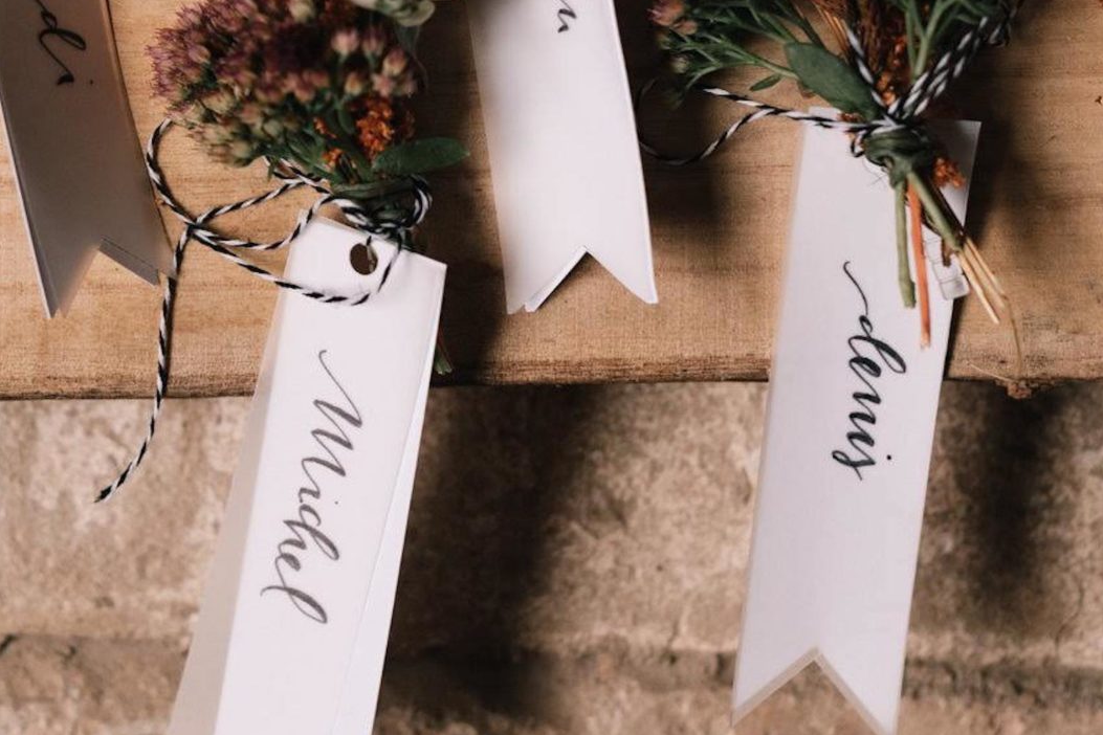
(1) How distant is the boutonniere located at (873, 82) from the black and white striped twine located at (254, 259) in cm? Roughly is fine.
Solution: 9 cm
